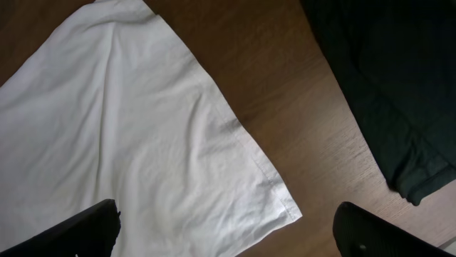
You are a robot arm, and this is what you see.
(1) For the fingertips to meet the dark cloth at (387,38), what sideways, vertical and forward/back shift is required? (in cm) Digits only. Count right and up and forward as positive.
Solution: (+22.5, +5.1, +27.4)
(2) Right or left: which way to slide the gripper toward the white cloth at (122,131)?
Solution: left
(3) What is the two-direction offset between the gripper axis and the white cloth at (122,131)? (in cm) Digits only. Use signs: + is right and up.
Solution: (-16.2, -8.3)
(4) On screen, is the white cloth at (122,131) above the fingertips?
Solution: yes
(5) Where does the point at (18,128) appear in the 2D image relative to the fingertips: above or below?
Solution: above
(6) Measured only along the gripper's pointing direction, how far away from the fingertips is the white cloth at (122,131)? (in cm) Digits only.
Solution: 25.0
